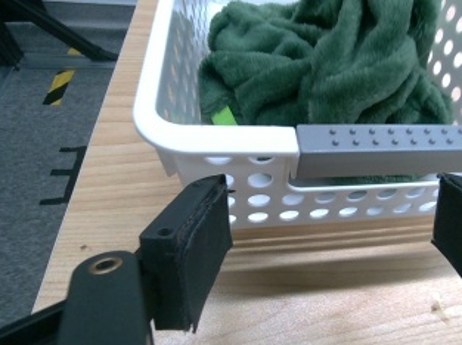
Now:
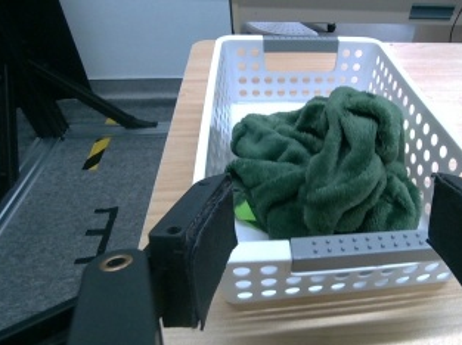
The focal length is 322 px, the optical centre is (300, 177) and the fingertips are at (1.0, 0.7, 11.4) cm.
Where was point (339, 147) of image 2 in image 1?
[358, 24]
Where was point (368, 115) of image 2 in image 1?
out of view
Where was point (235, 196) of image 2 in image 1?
[214, 102]
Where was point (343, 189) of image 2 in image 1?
[366, 74]
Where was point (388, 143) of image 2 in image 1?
[427, 20]
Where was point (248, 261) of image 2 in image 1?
[234, 153]
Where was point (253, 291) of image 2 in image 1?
[238, 213]
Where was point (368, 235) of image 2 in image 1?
[407, 127]
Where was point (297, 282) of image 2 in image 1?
[297, 202]
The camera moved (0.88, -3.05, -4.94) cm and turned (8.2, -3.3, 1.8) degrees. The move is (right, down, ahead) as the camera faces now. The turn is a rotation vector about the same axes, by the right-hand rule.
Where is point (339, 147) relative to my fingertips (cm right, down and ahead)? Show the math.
Same point in image 1: (358, 24)
Lens distortion: small
With the camera's turn undone = (358, 24) rotated by (-8.2, 3.3, -1.8) degrees = (370, 74)
Parallax in y = 74 − 147 = -73 px
Pixels from centre = 74 − 177 = -103 px
Depth = (focal length × move down − pixels from centre × move ahead) ÷ parallax = (322 × (-3.05) − (-103) × (-4.94)) ÷ (-73) = (-982.1 − 508.82) ÷ (-73) = -1490.92 ÷ (-73) = 20.4 cm
Right of the camera = (x − centre x) × depth ÷ focal length = (339 − 300) × 20.4 ÷ 322 = 2.5 cm
Down from the camera = (y − centre y) × depth ÷ focal length = (147 − 177) × 20.4 ÷ 322 = -1.9 cm
Offset = (right, down, depth) − fingertips = (2.5, -1.9, 20.4) − (1.0, 0.7, 11.4) = (1.5, -2.6, 9.0) cm
Is that point where the fingertips would close? no
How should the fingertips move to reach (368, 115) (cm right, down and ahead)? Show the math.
Same point in image 1: out of view, so can't triangulate
Estimated depth ≈ 19.9 cm
Right of the camera = (x − centre x) × depth ÷ focal length = (368 − 300) × 19.9 ÷ 322 = 4.2 cm
Down from the camera = (y − centre y) × depth ÷ focal length = (115 − 177) × 19.9 ÷ 322 = -3.8 cm
Offset = (right, down, depth) − fingertips = (4.2, -3.8, 19.9) − (1.0, 0.7, 11.4) = (3.2, -4.5, 8.5) cm
Is that point where the fingertips would close? no
